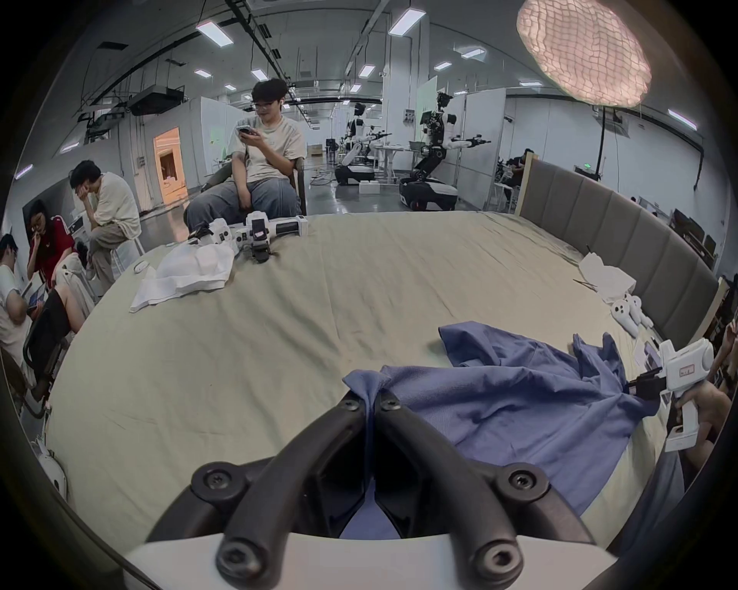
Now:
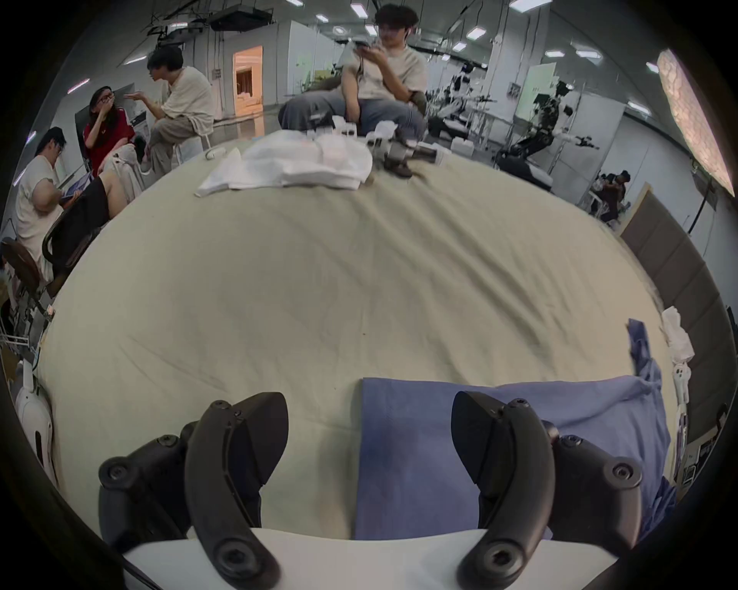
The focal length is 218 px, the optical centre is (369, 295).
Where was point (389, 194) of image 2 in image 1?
[242, 285]
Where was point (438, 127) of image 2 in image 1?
[345, 175]
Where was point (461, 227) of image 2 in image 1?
[288, 294]
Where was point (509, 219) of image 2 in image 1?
[344, 266]
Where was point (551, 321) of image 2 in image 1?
[353, 346]
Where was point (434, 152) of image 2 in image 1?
[296, 225]
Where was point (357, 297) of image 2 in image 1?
[209, 365]
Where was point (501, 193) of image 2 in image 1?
[352, 240]
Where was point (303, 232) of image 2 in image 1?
[187, 331]
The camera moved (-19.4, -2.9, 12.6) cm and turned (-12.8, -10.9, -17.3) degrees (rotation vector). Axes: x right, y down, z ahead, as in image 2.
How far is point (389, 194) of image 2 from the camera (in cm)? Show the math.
In image 1: (242, 285)
Lens distortion: too large to triangulate
Depth by eye ~ 32.9 cm
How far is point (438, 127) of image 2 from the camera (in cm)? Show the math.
In image 1: (345, 175)
Lens distortion: too large to triangulate
Depth by eye ~ 273.3 cm
